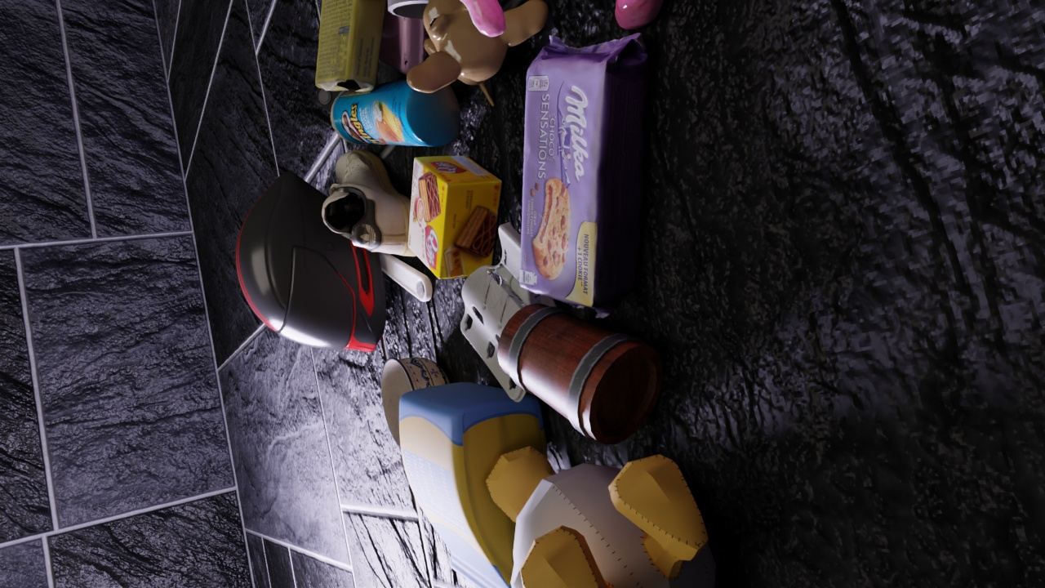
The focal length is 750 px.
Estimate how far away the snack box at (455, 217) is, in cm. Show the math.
Opposite edges: (453, 156), (453, 279)
Real span across the line of sight ≈ 12.6 cm
Apparent span = 279 - 156 = 123 px
Distance from the camera = focal length × real span / apparent span = 750 × 12.6 / 123 = 76.8 cm
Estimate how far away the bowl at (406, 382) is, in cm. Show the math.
Opposite edges: (398, 359), (398, 444)
Real span across the line of sight ≈ 10.5 cm
Apparent span = 444 - 359 = 85 px
Distance from the camera = focal length × real span / apparent span = 750 × 10.5 / 85 = 92.6 cm
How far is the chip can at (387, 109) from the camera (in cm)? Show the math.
Opposite edges: (331, 108), (460, 116)
Real span across the line of sight ≈ 14.6 cm
Apparent span = √((460 - 331)² + (116 - 108)²) = 129 px
Distance from the camera = focal length × real span / apparent span = 750 × 14.6 / 129 = 84.9 cm
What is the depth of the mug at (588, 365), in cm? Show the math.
Opposite edges: (500, 335), (654, 405)
Real span across the line of sight ≈ 13.4 cm
Apparent span = √((654 - 500)² + (405 - 335)²) = 169 px
Distance from the camera = focal length × real span / apparent span = 750 × 13.4 / 169 = 59.5 cm
